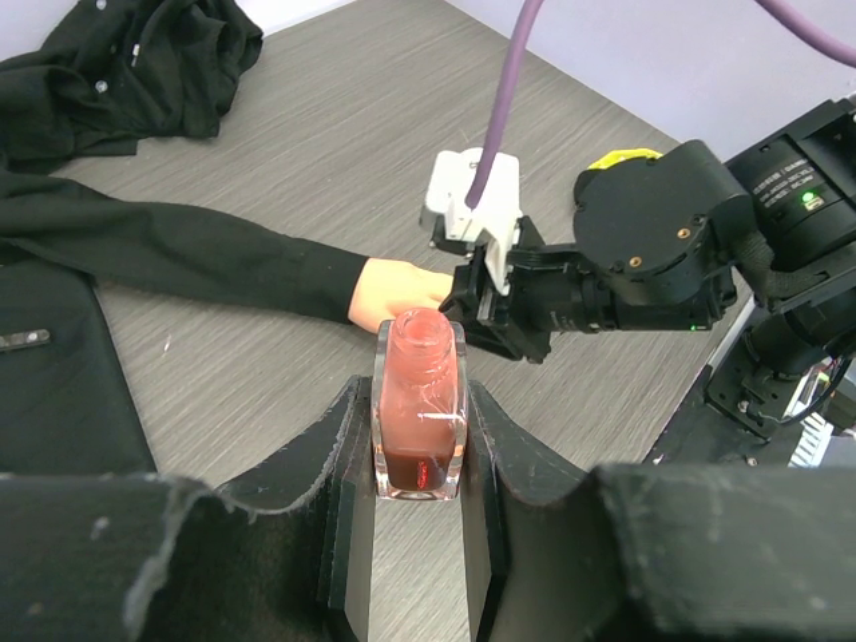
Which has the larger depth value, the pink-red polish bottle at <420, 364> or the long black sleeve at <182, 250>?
long black sleeve
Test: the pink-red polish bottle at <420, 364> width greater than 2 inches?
No.
